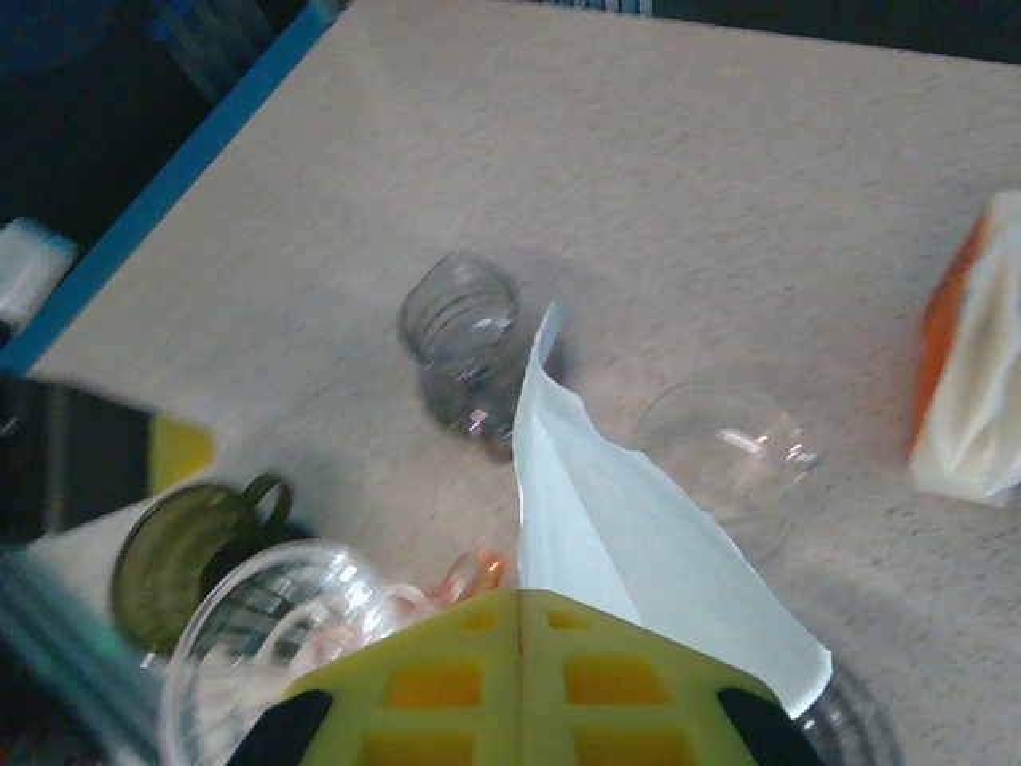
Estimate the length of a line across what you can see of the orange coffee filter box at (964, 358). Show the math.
Physical size ≈ 14.5 cm
Edge pixels: (964, 241), (964, 500)
Size in pixels = 500 − 241 = 259 px
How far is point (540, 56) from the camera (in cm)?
61.9
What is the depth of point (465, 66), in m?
0.642
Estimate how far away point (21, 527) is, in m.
0.225
